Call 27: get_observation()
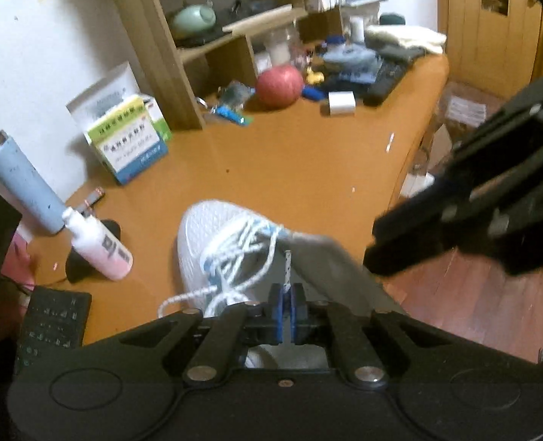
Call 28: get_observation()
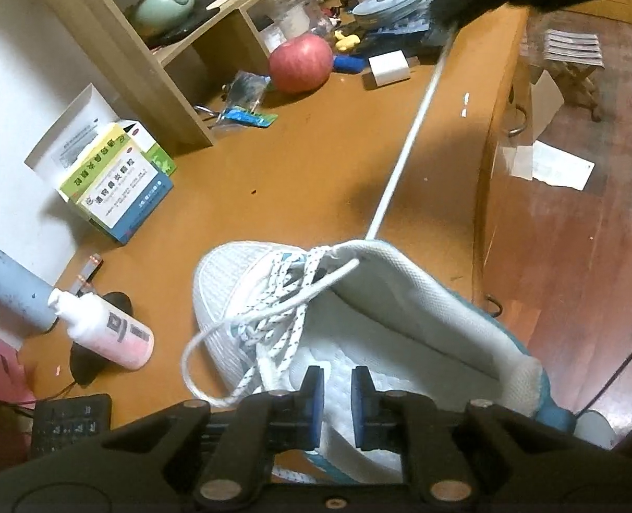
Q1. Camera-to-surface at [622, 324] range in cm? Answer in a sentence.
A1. The surface at [622, 324] sits about 80.7 centimeters away.

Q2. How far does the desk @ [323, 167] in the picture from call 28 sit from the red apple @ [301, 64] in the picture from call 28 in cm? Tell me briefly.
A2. Just about 15.7 centimeters.

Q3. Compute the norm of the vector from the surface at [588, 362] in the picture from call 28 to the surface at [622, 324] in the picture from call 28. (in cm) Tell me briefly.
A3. Roughly 15.9 centimeters in a straight line.

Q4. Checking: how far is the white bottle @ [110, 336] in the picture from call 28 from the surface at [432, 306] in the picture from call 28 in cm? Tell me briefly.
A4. roughly 27.0 centimeters

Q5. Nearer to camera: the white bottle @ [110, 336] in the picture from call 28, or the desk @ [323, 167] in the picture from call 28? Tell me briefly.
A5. Looks like the white bottle.

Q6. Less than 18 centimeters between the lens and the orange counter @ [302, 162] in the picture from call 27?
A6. No.

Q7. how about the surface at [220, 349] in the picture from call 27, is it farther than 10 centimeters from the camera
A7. No.

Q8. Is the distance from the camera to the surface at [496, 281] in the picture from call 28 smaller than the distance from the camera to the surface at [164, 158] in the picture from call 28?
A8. No.

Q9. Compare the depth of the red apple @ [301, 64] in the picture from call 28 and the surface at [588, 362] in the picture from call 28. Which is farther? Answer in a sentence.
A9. The more distant is the surface at [588, 362] in the picture from call 28.

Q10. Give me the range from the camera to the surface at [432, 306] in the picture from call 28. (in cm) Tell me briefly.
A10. About 15.6 centimeters from the camera.

